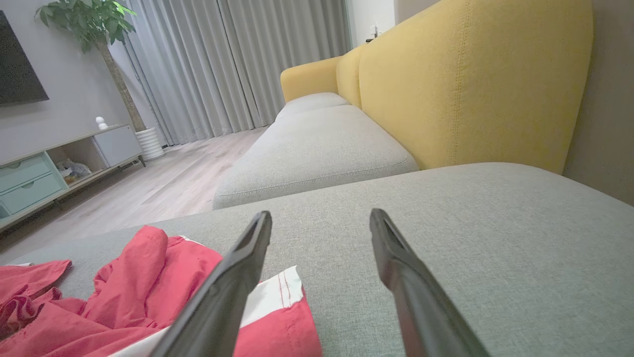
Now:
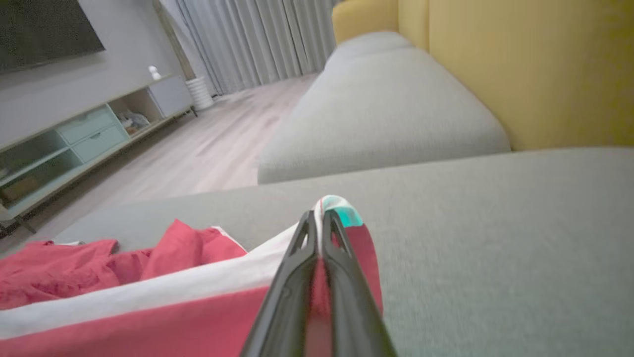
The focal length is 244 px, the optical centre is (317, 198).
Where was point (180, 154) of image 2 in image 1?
[125, 203]
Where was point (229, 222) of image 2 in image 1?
[188, 234]
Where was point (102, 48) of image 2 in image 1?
[45, 98]
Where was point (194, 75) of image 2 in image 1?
[144, 127]
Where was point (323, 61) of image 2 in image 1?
[273, 116]
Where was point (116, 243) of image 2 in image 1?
[70, 263]
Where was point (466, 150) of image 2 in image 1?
[386, 175]
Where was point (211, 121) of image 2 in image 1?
[161, 170]
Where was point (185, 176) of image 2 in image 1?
[131, 224]
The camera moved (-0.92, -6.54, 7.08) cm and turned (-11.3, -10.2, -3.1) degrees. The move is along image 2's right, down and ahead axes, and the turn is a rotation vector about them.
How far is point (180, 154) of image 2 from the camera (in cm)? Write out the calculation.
Same point in image 1: (125, 203)
Lens distortion: small
With the camera's turn undone = (125, 203) rotated by (11.3, 10.2, 3.1) degrees = (186, 148)
Disparity in x = 186 - 180 = 6 px, too small to triangulate
Depth by eye ≈ 191.0 cm
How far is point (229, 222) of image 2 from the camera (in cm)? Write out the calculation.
Same point in image 1: (188, 234)
Lens distortion: small
With the camera's turn undone = (188, 234) rotated by (11.3, 10.2, 3.1) degrees = (240, 179)
Disparity in y = 179 - 222 = -43 px
Pixels from centre = 179 - 198 = -19 px
Depth = (focal length * move down - pixels from centre * move ahead) / disparity = (244 * (-6.54) - (-19) * 7.08) / (-43) = (-1595.76 - (-134.52)) / (-43) = -1461.24 / (-43) = 34.0 cm
